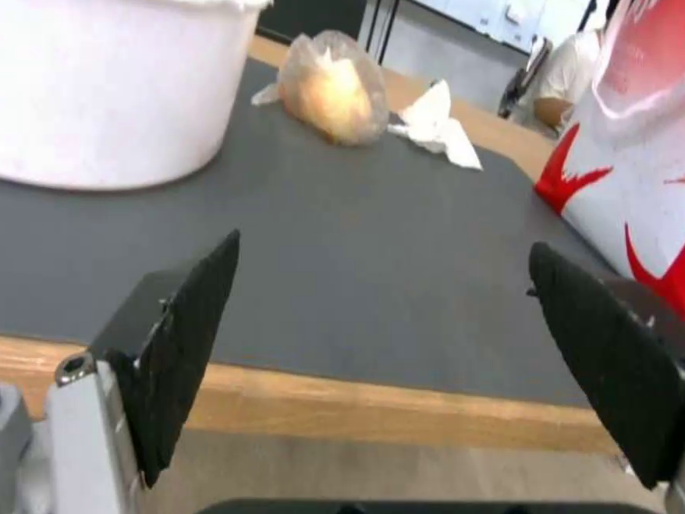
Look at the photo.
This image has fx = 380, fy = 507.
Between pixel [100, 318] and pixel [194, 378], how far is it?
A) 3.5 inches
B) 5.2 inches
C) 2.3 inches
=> A
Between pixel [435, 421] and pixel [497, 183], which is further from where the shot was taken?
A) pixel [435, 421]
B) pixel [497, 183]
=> B
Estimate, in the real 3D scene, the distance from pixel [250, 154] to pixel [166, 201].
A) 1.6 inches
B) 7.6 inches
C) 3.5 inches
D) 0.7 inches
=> C
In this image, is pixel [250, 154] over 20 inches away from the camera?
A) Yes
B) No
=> B
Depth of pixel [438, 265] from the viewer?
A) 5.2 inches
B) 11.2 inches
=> B
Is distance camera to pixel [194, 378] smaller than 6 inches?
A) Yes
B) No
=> A
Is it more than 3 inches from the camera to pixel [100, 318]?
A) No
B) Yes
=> B
